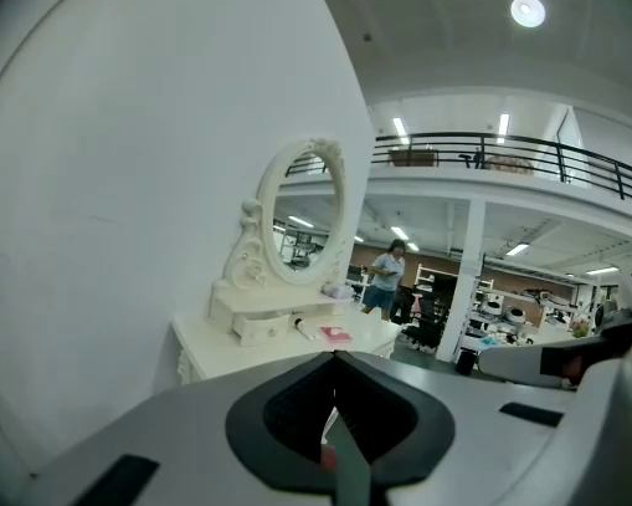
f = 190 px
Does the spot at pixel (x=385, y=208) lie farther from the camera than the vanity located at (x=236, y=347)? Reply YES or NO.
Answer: YES
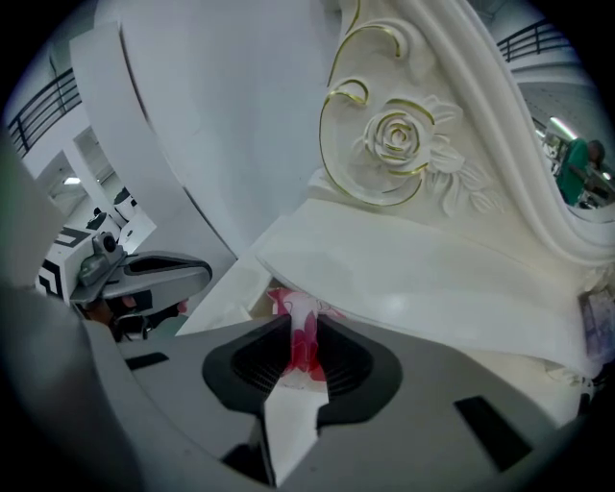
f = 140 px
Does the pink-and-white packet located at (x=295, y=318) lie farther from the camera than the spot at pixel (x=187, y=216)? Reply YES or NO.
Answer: NO
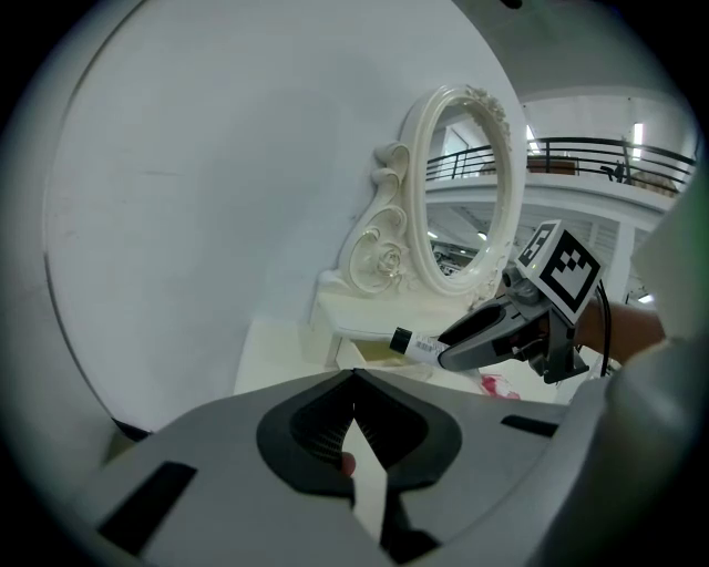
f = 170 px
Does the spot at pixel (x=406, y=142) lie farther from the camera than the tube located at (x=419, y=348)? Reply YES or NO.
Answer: YES
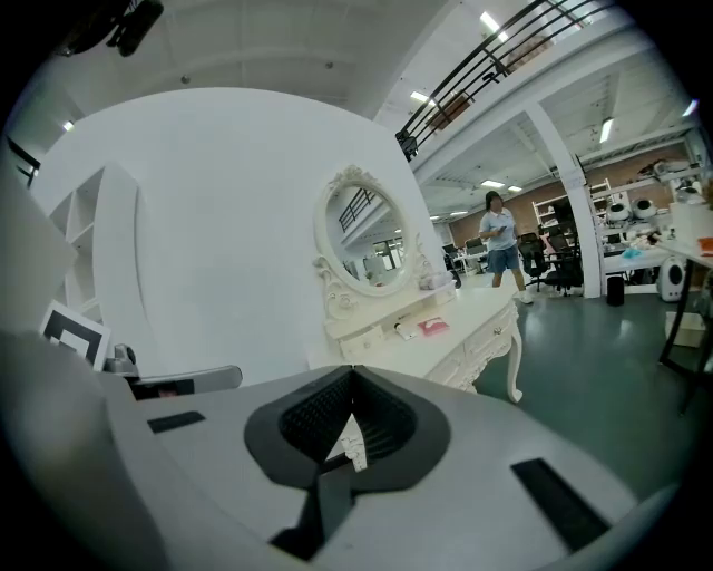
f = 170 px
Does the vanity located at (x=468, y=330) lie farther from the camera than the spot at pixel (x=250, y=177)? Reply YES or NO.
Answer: NO
